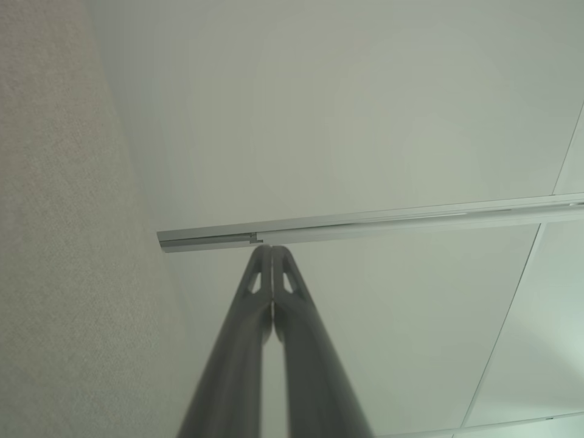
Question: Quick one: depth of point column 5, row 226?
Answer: 0.160 m

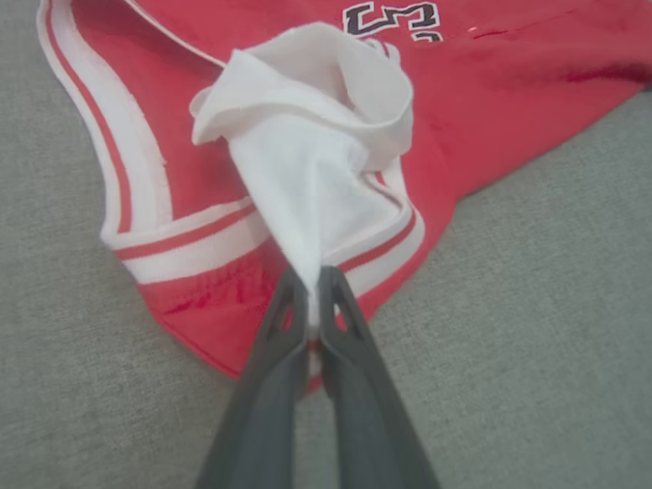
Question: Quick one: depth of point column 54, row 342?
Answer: 0.125 m

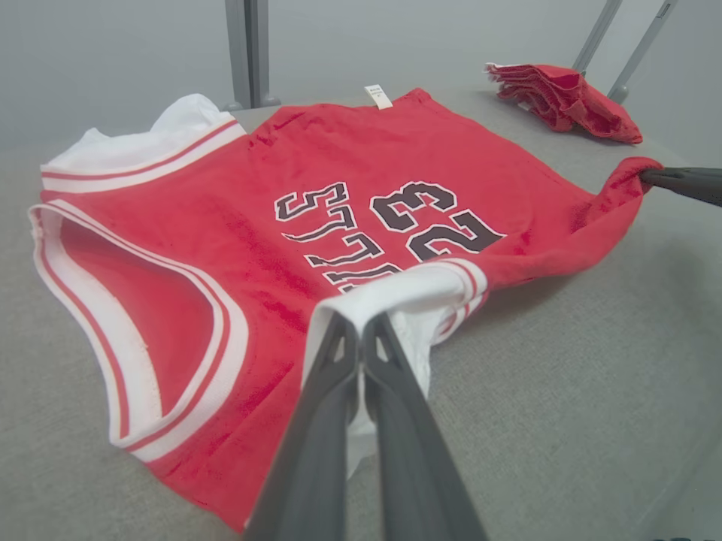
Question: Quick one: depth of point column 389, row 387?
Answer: 0.075 m

